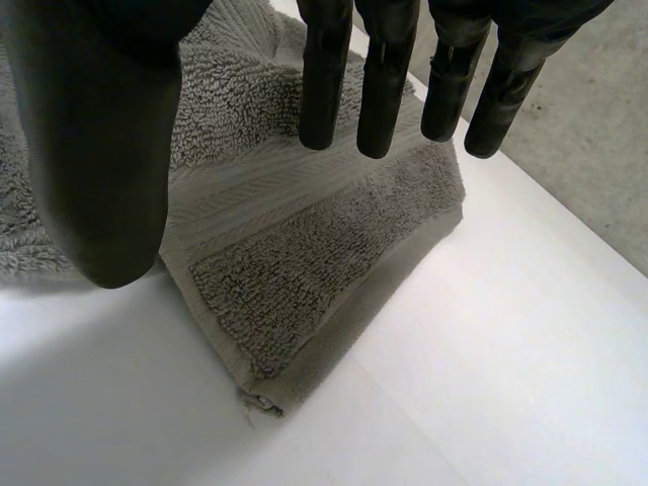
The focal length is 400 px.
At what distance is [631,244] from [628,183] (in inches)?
3.44

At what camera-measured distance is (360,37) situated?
644 mm

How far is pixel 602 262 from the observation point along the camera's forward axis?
1.683 ft

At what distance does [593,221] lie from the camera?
576 millimetres

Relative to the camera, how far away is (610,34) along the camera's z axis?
19.92 inches

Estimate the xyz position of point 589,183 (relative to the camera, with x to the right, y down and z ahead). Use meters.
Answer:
(0.385, -0.080, 0.565)

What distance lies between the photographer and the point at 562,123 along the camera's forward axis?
56.2 cm

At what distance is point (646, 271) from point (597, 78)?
27.7 centimetres

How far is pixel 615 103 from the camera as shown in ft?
1.716

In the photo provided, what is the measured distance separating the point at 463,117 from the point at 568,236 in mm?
243

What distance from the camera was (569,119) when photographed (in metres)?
0.556

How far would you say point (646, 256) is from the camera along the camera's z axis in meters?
0.554

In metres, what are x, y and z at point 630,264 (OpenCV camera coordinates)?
(0.440, 0.036, 0.561)

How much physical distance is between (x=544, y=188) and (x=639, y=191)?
0.375 ft

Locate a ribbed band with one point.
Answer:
(305, 187)
